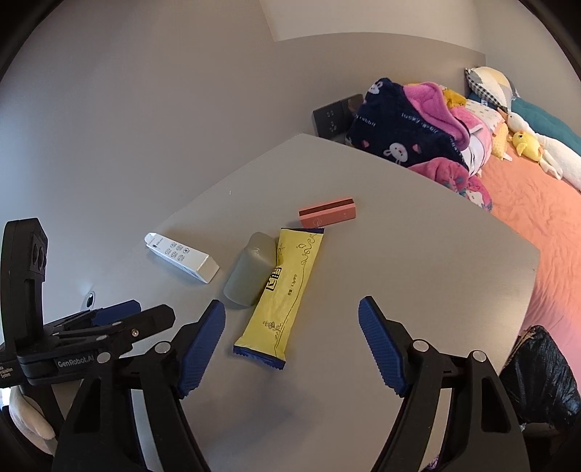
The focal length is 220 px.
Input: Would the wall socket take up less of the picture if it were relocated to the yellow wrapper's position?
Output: no
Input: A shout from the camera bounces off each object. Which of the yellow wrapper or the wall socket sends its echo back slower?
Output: the wall socket
